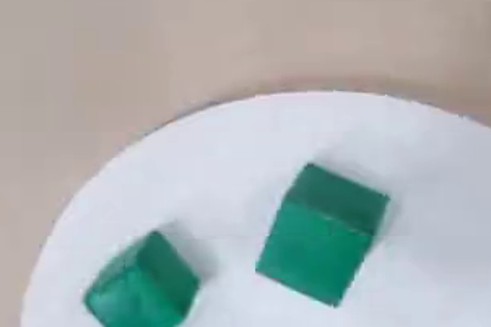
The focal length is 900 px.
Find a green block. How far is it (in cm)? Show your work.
Position in the image: (330, 215)
Opposite edges: (298, 289), (345, 179)
Apparent size = √((345 − 298)² + (289 − 179)²) = 120 px
True size ≈ 2.3 cm
Distance = focal length × true size ÷ apparent size = 900 × 2.3 ÷ 120 = 17.2 cm
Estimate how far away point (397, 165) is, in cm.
16.4
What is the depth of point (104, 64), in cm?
17.9
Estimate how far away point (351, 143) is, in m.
0.17
